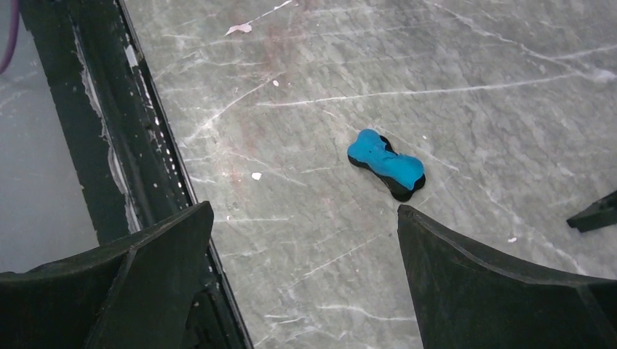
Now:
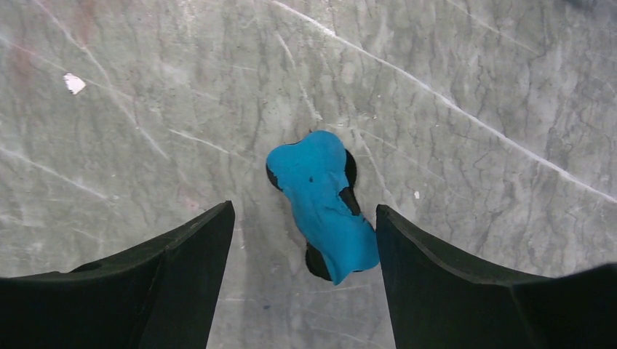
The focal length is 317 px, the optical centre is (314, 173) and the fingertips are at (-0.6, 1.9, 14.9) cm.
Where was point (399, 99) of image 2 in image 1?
[387, 103]
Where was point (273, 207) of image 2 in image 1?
[363, 180]
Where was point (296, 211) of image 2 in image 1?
[372, 167]
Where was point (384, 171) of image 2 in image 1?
[402, 135]
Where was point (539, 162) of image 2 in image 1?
[470, 90]
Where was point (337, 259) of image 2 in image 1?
[403, 177]
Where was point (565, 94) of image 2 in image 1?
[457, 58]
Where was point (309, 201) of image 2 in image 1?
[374, 160]
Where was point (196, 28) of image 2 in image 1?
[293, 127]
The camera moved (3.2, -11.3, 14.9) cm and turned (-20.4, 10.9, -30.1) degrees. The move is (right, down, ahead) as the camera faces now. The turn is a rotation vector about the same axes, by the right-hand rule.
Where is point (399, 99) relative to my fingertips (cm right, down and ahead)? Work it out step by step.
Same point in image 1: (387, 103)
Lens distortion: small
With the camera's turn undone = (387, 103) rotated by (20.4, -10.9, 30.1) degrees = (391, 17)
Disparity in y = 17 - 99 = -82 px
Pixels from centre = 17 - 173 = -156 px
Depth = (focal length × move down - pixels from centre × move ahead) / disparity = (317 × (-11.3) - (-156) × 14.9) / (-82) = (-3582.1 - (-2324.4)) / (-82) = -1257.7 / (-82) = 15.3 cm
Right of the camera = (x - centre x) × depth / focal length = (399 - 314) × 15.3 / 317 = 4.1 cm
Down from the camera = (y - centre y) × depth / focal length = (99 - 173) × 15.3 / 317 = -3.6 cm
From the fingertips = (right, down, depth) - fingertips = (4.1, -3.6, 15.3) - (-0.6, 1.9, 14.9) = (4.7, -5.5, 0.4) cm
Between the fingers? no
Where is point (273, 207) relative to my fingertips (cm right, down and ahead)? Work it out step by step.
Same point in image 1: (363, 180)
Lens distortion: small
With the camera's turn undone = (363, 180) rotated by (20.4, -10.9, 30.1) degrees = (325, 78)
Disparity in y = 78 - 207 = -129 px
Pixels from centre = 78 - 173 = -95 px
Depth = (focal length × move down - pixels from centre × move ahead) / disparity = (317 × (-11.3) - (-95) × 14.9) / (-129) = (-3582.1 - (-1415.5)) / (-129) = -2166.6 / (-129) = 16.8 cm
Right of the camera = (x - centre x) × depth / focal length = (273 - 314) × 16.8 / 317 = -2.2 cm
Down from the camera = (y - centre y) × depth / focal length = (207 - 173) × 16.8 / 317 = 1.8 cm
From the fingertips = (right, down, depth) - fingertips = (-2.2, 1.8, 16.8) - (-0.6, 1.9, 14.9) = (-1.6, -0.1, 1.9) cm
Between the fingers? maybe
